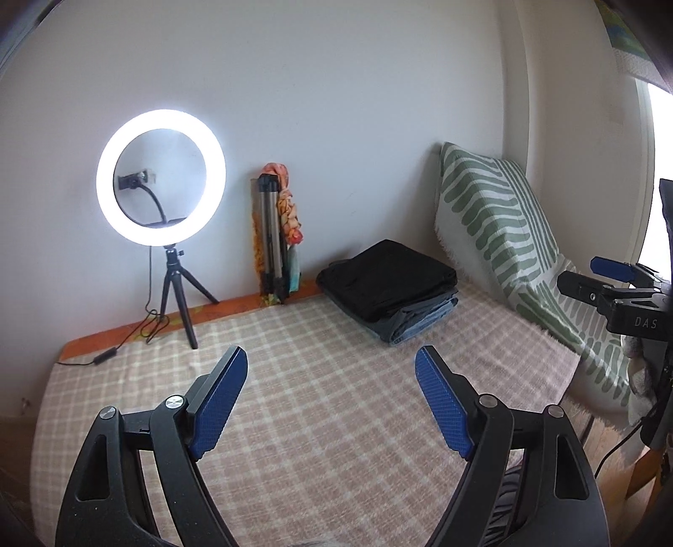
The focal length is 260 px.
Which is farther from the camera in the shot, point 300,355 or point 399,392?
point 300,355

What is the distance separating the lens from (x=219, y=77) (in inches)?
14.41

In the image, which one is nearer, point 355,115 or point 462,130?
point 355,115

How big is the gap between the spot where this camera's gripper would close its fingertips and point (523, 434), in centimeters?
9.9

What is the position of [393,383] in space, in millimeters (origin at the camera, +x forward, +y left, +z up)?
(401, -101, -172)

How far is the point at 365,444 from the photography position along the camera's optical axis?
302 mm

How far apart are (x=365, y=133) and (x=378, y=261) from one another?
33.3 cm

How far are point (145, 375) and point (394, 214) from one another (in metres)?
0.760

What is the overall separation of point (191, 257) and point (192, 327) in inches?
6.39

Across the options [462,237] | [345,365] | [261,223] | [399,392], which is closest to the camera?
[399,392]

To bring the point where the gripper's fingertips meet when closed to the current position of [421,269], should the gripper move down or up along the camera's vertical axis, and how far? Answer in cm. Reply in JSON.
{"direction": "up", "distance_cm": 5.8}

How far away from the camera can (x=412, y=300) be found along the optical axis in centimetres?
49.5

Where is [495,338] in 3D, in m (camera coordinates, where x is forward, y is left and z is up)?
(0.483, -0.361, -0.131)

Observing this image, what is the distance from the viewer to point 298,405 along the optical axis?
36.0 centimetres

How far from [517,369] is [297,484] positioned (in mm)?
444

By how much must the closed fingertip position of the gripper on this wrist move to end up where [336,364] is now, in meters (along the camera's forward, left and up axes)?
(0.309, -0.007, -0.114)

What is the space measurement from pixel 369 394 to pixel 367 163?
54.7 cm

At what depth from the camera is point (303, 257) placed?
668 millimetres

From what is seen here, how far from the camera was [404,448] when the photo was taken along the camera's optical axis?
0.293 metres

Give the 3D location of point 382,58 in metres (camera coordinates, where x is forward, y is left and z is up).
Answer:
(0.492, -0.131, 0.584)

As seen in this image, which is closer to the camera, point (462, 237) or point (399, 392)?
point (399, 392)

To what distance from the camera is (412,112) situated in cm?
61.4

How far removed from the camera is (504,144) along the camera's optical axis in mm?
881

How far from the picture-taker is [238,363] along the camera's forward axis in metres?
0.101

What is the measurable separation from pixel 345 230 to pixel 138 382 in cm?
61.5

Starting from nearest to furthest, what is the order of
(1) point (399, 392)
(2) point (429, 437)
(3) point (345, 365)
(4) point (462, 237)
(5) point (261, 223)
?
(2) point (429, 437)
(1) point (399, 392)
(3) point (345, 365)
(5) point (261, 223)
(4) point (462, 237)

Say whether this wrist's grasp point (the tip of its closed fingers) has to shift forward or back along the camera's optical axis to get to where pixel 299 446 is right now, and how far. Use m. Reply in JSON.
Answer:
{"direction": "forward", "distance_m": 0.165}
